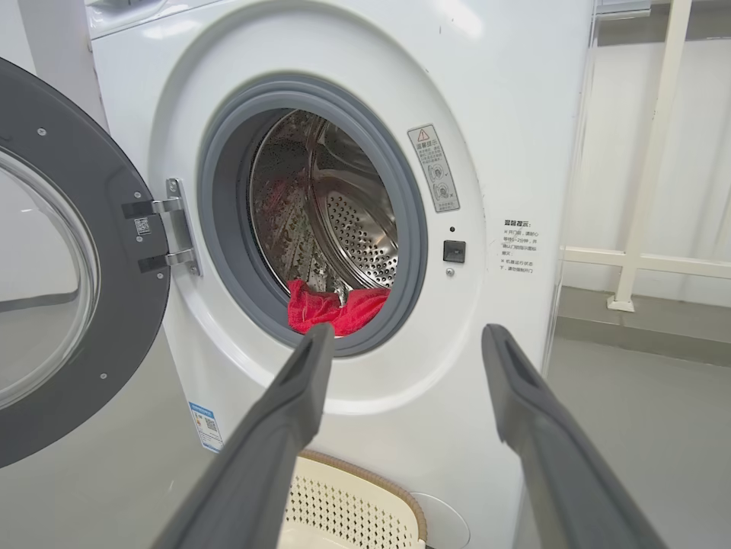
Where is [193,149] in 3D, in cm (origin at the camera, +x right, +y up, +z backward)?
(-21.6, 15.7, -50.1)

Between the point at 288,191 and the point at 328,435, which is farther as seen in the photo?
the point at 288,191

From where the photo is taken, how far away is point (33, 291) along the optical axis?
43.1 centimetres

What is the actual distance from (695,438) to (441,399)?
0.665 m

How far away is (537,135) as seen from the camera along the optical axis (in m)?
0.287

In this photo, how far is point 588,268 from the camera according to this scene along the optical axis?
3.783 feet

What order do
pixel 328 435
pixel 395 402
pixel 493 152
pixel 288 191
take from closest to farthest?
pixel 493 152, pixel 395 402, pixel 328 435, pixel 288 191

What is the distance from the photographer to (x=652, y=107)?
0.959 meters

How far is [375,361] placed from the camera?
1.511 feet

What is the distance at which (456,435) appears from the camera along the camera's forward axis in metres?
0.411

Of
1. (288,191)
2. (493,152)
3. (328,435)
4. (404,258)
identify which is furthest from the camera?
(288,191)

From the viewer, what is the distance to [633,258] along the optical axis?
1027 millimetres

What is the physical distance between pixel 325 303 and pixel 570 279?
37.88 inches

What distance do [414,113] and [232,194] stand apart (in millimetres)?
300

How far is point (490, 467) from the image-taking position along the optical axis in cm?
40.2

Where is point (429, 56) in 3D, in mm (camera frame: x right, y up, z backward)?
(52, 176, -311)

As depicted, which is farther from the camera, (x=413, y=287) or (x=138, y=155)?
(x=138, y=155)

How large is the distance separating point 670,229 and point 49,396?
1402 millimetres

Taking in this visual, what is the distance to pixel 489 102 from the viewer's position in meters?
0.298

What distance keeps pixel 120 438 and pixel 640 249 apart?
4.561 ft

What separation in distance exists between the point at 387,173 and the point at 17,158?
14.95 inches

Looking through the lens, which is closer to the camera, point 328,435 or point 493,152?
point 493,152

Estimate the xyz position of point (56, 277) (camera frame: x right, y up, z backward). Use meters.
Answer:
(-0.349, -0.004, -0.443)
